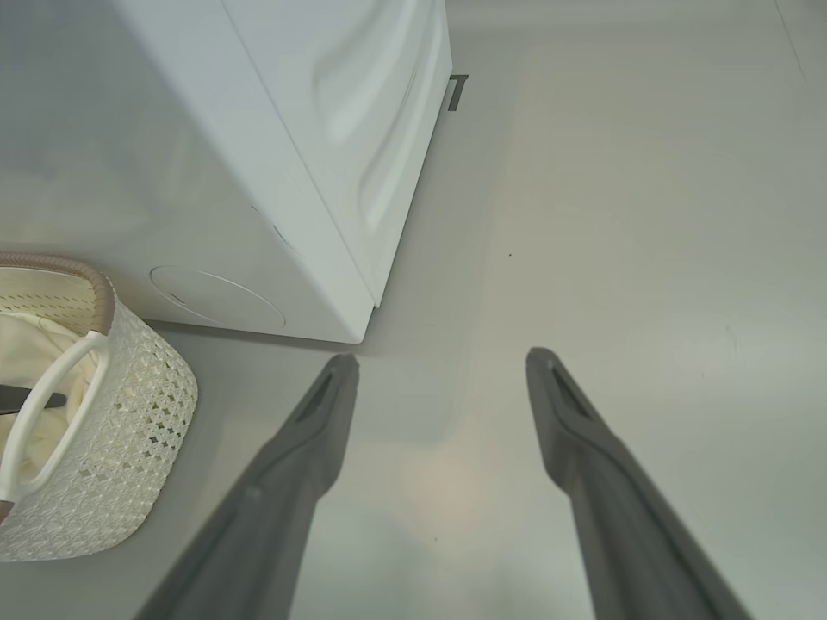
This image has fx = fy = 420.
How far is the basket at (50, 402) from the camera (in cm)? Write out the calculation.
Actual size ≈ 20.9 cm
Edge pixels: (19, 560), (79, 263)
Apparent size = sqrt((79 - 19)^2 + (560 - 263)^2) = 303 px
Distance = focal length * actual size / apparent size = 420 * 20.9 / 303 = 29.0 cm
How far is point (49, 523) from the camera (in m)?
0.27
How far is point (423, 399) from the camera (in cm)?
37.2
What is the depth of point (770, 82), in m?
0.51
